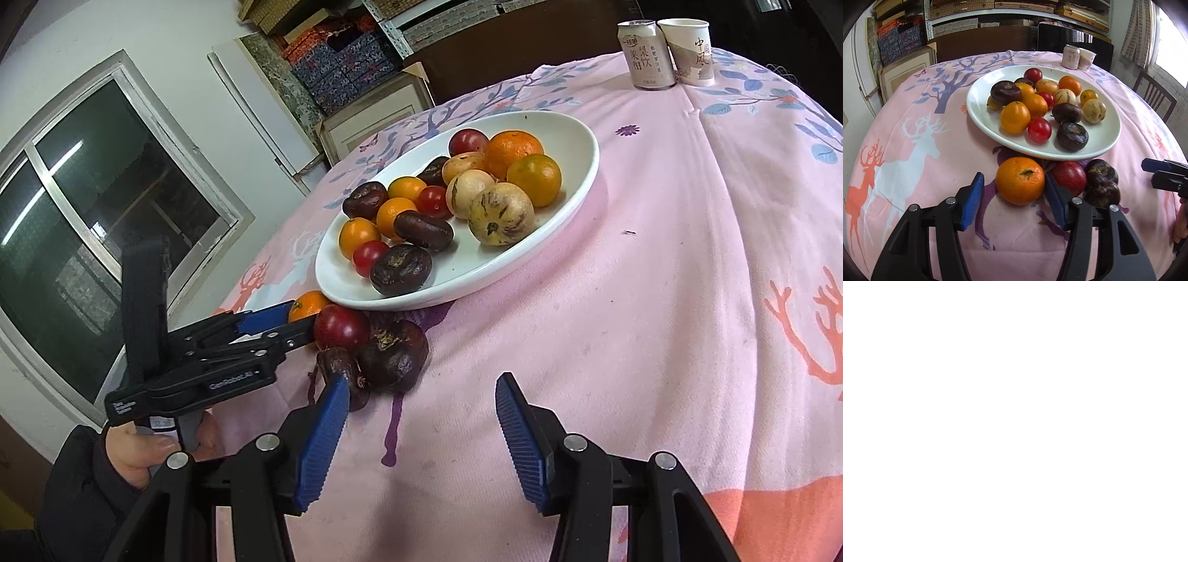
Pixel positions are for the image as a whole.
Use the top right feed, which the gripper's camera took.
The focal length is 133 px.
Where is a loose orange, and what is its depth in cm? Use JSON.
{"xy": [1019, 180], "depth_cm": 10.1}
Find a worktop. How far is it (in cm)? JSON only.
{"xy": [929, 151], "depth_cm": 15.3}
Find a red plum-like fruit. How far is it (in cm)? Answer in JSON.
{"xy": [1069, 178], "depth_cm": 10.6}
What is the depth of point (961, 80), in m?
0.296
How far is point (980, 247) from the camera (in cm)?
9.0
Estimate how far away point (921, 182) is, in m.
0.124
